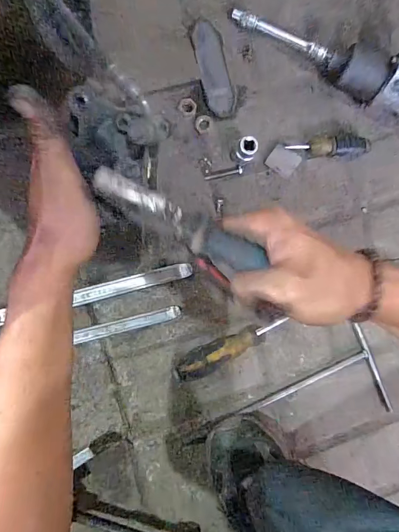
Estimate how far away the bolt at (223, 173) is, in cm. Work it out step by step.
Opposite edges: (204, 176), (243, 169)
Real span: about 5.8 cm
Apparent span = sqrt((243 - 204)^2 + (176 - 169)^2) = 40 px
Focal length: about 360 px
Distance = focal length * real span / apparent span = 360 * 5.8 / 40 = 52.2 cm
